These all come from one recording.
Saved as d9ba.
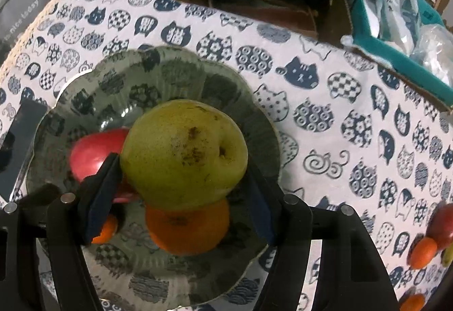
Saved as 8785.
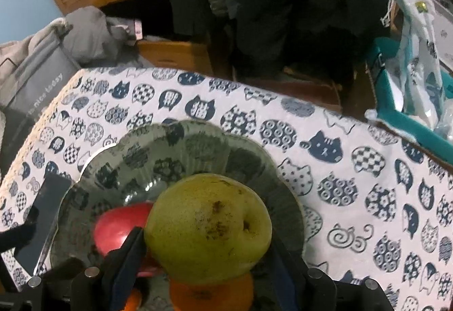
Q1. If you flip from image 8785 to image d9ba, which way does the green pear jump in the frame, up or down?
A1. up

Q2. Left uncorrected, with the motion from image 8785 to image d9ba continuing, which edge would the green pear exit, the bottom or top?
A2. top

